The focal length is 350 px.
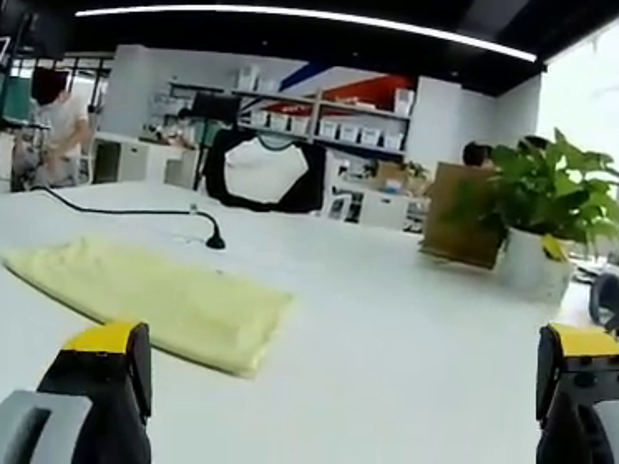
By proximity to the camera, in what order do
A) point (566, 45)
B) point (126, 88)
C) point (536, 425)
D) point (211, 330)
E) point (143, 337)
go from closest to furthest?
point (143, 337) → point (536, 425) → point (211, 330) → point (566, 45) → point (126, 88)

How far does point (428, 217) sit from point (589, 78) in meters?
3.054

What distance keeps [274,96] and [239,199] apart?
454.2 cm

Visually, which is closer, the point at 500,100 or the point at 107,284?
the point at 107,284

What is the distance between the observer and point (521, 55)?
308.4 cm

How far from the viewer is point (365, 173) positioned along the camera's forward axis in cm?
358.2

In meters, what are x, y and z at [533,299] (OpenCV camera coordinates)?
(0.445, 0.156, 0.600)

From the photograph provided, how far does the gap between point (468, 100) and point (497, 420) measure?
5.551 metres

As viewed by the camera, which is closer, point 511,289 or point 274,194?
point 511,289

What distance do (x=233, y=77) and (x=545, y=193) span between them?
18.438 feet

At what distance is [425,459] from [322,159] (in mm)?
1162

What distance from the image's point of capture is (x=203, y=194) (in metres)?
1.237

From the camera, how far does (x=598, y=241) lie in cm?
55.0

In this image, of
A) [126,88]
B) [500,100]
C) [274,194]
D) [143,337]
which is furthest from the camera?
[126,88]

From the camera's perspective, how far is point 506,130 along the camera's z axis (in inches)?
171.01

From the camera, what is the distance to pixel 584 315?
50.5cm

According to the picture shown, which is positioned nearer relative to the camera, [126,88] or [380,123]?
[380,123]

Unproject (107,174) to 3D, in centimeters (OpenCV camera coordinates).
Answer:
(-235.7, -55.6, 353.9)

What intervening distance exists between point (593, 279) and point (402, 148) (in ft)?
14.635

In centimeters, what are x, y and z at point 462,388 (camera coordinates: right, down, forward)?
(15.0, 17.0, 31.4)

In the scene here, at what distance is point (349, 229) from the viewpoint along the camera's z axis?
1.089m

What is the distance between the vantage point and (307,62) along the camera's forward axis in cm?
511.3

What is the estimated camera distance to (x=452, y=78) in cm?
478.3
